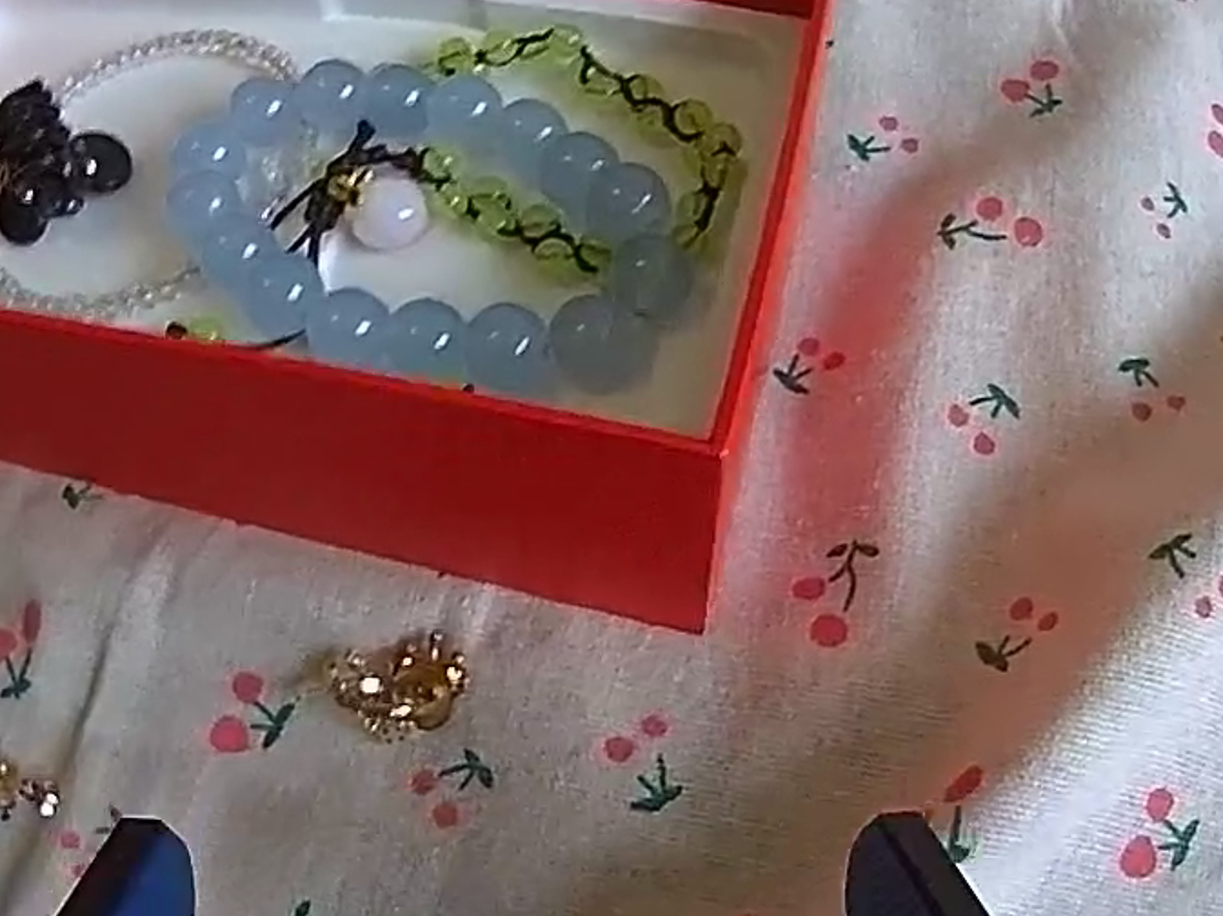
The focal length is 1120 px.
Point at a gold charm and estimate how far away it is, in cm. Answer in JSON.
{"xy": [402, 687], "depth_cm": 17.0}
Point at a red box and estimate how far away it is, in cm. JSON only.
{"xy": [542, 498], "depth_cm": 13.8}
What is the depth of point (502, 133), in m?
0.159
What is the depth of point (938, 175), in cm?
19.0
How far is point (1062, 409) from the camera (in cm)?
16.9
